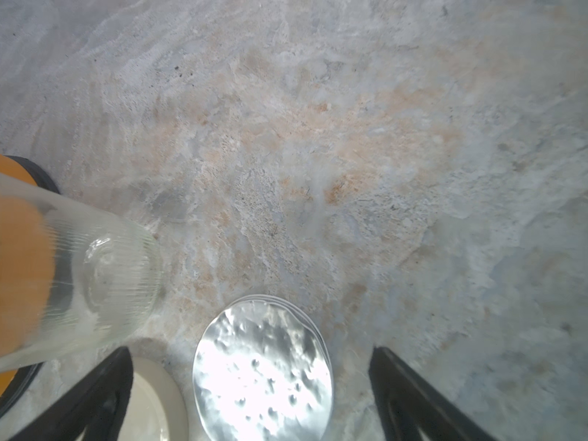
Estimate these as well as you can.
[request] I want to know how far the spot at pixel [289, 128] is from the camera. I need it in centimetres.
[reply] 18.6 centimetres
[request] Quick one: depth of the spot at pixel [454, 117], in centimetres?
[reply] 17.9 centimetres
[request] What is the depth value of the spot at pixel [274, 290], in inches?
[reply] 6.3 inches
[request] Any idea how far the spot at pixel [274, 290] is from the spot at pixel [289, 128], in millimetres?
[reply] 110 millimetres
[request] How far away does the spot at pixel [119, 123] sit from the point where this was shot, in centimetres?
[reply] 20.2 centimetres
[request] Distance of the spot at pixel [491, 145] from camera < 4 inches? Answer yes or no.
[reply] No
